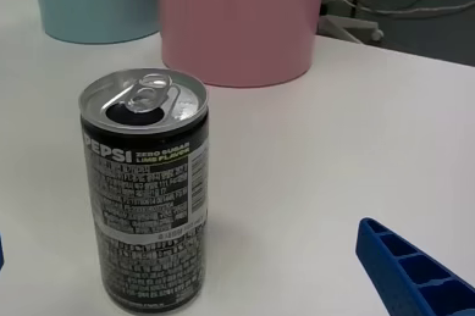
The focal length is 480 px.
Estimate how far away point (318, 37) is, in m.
0.522
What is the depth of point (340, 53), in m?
0.485
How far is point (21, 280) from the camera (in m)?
0.241
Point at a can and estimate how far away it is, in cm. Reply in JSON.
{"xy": [145, 151], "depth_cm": 17.5}
